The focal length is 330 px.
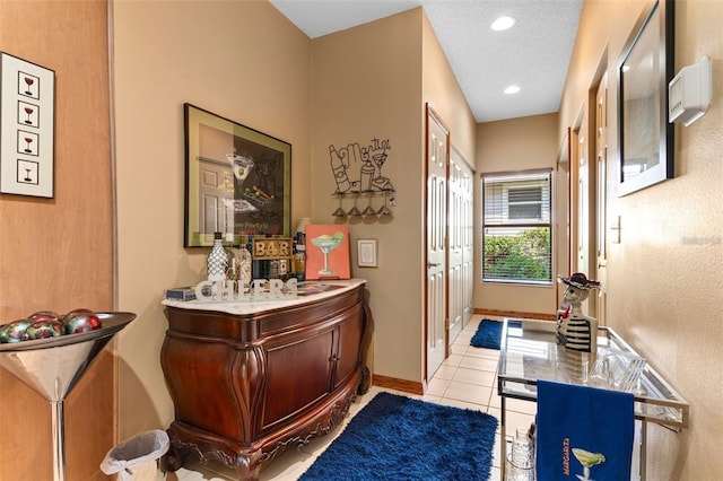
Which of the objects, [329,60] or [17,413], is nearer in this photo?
[17,413]

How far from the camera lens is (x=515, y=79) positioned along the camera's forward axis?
3855 millimetres

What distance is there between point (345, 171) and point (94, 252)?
6.16ft

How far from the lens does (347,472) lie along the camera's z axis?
1729 mm

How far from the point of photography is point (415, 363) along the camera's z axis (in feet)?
8.71

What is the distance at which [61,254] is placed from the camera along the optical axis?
1.44 metres

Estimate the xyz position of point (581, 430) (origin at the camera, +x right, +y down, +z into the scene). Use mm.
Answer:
(657, 569, 993)

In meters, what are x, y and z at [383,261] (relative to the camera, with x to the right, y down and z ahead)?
(0.18, 0.17, 2.77)

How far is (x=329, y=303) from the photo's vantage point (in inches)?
83.6

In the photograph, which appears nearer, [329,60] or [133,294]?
[133,294]

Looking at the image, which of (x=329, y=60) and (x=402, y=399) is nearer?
(x=402, y=399)

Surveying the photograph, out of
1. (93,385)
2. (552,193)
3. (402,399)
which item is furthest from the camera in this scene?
(552,193)

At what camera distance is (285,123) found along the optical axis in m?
2.75

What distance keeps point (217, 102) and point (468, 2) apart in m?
2.05

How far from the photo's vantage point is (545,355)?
4.50 ft

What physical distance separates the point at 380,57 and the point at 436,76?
60cm

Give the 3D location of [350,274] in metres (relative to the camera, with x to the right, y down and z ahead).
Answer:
(-0.09, 0.29, 2.84)

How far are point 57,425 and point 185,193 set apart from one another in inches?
46.7

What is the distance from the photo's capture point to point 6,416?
1268 mm

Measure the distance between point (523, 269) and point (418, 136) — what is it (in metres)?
3.47

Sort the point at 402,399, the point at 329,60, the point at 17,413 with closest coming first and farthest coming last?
the point at 17,413 < the point at 402,399 < the point at 329,60

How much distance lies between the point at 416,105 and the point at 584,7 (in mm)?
1482

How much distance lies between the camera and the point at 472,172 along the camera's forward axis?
5227 mm
